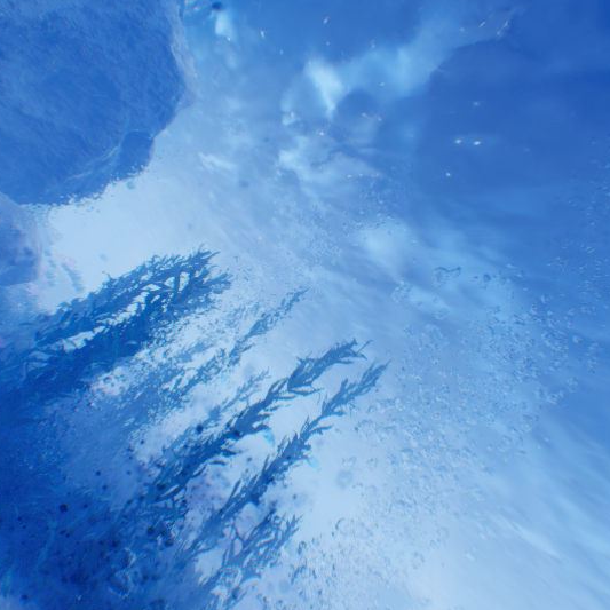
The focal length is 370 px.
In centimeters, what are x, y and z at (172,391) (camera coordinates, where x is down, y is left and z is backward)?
(244, 378, -1073)

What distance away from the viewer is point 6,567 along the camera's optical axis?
6.67 metres

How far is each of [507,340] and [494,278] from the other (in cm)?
252

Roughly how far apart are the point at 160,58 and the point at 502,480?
877 inches

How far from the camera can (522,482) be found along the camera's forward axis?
16.9 meters

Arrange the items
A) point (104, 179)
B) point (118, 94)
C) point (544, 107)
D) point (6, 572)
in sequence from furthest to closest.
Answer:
point (104, 179) > point (118, 94) > point (544, 107) > point (6, 572)

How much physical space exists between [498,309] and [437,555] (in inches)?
1251

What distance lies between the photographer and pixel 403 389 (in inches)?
799

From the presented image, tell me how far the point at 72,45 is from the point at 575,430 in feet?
63.1

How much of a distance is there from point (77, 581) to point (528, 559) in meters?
23.2

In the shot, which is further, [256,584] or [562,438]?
[256,584]

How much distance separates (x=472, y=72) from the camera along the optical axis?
8245 millimetres

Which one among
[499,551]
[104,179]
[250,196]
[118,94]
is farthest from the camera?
[499,551]

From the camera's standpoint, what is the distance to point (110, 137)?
36.3ft

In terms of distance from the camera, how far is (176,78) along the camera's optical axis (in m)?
11.1

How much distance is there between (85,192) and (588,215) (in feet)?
49.2

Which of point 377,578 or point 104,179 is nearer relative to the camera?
point 104,179

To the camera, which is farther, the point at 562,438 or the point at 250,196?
the point at 250,196

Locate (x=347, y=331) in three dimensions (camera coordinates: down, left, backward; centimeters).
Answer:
(143, -249, -2128)

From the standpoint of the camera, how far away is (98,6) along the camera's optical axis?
9.19 meters

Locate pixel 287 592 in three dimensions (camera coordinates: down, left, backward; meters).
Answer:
(18.91, 1.08, -25.53)

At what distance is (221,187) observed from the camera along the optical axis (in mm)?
22763

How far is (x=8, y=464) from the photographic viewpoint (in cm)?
724
